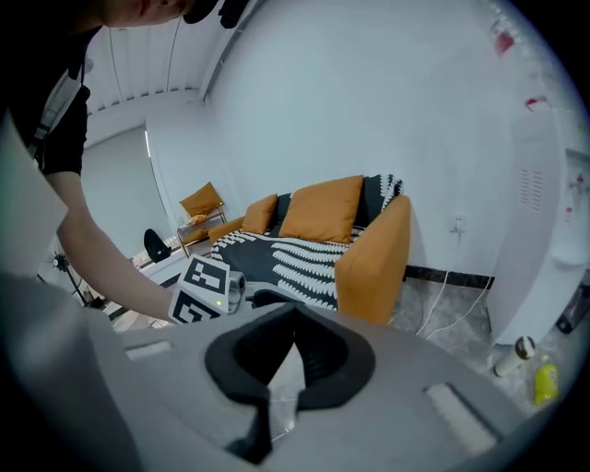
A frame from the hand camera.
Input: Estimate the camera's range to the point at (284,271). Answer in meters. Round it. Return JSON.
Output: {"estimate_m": 0.55}
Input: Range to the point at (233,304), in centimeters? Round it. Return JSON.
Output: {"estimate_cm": 16}
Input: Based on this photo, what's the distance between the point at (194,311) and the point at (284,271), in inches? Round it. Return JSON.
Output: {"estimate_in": 17}
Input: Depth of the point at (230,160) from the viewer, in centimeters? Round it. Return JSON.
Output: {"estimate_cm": 175}
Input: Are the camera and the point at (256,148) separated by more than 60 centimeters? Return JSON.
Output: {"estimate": true}
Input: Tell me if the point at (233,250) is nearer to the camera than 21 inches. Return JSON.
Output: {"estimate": false}
